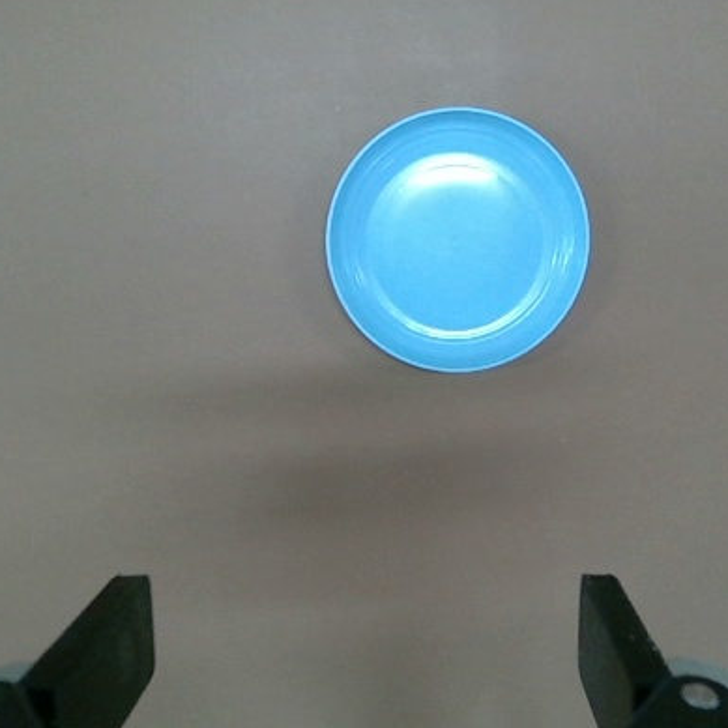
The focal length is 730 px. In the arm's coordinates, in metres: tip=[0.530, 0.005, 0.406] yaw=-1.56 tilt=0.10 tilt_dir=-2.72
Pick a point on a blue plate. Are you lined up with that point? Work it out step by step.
Blue plate: at (459, 240)
Where the gripper would land: (380, 306)
Error right in the image ≈ 0.063 m
Error up in the image ≈ 0.048 m
Image right, in the arm's axes = (cos(yaw), sin(yaw)) = (cos(-1.56), sin(-1.56)) = (0.011, -1.000)
Image up, in the arm's axes = (-sin(yaw), cos(yaw)) = (1.000, 0.011)
Move = error right * image right + error up * image up = 0.063 * (0.011, -1.000) + 0.048 * (1.000, 0.011) = (0.049, -0.062) m
New position = tip + move = (0.530, 0.005) + (0.049, -0.062) = (0.579, -0.057) m
Length of the move = sqrt(0.049^2 + (-0.062)^2) = 0.079 m
Lined up (within 0.02 m)? 0.079 >= 0.02, so no
